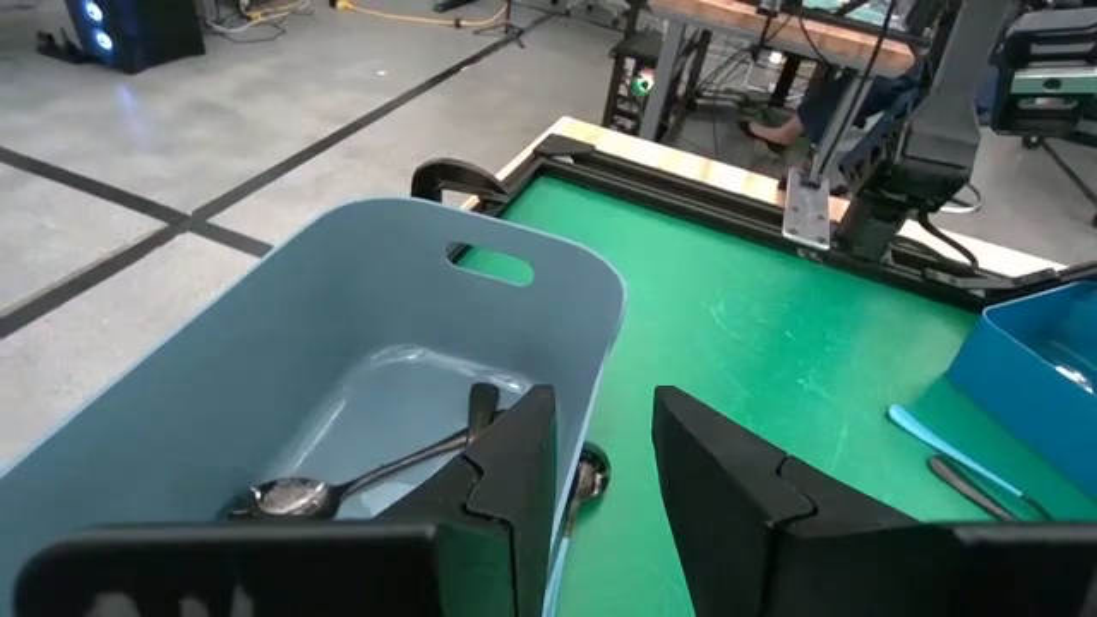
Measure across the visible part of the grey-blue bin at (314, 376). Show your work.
Actual size ≈ 24.7 cm
Opposite edges: (67, 420), (602, 362)
Size in the image = √((602 − 67)² + (420 − 362)²) = 538 px
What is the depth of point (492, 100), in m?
2.853
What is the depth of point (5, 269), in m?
1.499
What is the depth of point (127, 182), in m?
1.871
